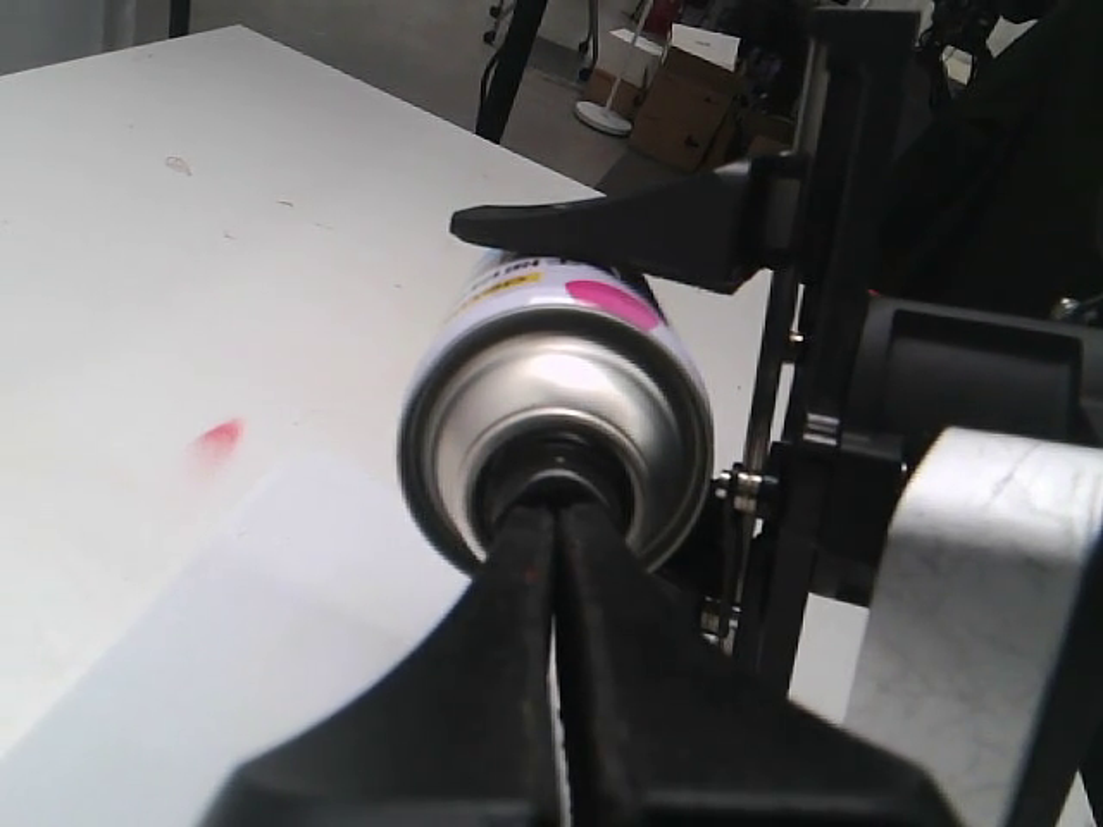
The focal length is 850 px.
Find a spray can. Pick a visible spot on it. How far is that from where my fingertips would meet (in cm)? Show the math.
Where the fingertips would meet: pixel (560, 601), depth ≈ 12.0 cm
Spray can: pixel (560, 405), depth ≈ 14.1 cm
Ahead = object depth − fingertip depth = 14.1 − 12.0 = 2.1 cm
Right of the fingertips ≈ 0.0 cm
Down from the fingertips ≈ -2.7 cm
Distance = √(ahead² + right² + down²) = √(2.1² + 0.0² + (-2.7)²) = 3.4 cm
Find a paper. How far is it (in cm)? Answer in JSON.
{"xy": [226, 640], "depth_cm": 29.8}
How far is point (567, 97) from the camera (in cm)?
366.8
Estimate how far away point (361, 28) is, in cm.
324.6
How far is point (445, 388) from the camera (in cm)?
14.9
